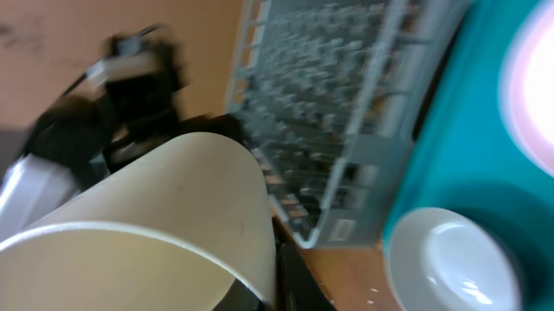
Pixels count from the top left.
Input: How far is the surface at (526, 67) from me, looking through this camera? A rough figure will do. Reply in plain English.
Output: 0.23 m, roughly.
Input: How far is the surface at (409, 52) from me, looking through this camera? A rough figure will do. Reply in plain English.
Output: 0.28 m, roughly.
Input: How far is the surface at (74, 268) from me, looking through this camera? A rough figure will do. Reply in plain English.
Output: 0.09 m, roughly.
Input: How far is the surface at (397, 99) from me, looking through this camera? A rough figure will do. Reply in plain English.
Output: 0.30 m, roughly.
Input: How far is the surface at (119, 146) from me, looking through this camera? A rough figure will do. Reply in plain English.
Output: 0.23 m, roughly.
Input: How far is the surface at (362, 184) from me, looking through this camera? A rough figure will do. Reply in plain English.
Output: 0.33 m, roughly.
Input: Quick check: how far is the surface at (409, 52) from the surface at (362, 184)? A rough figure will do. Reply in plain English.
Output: I get 0.15 m.
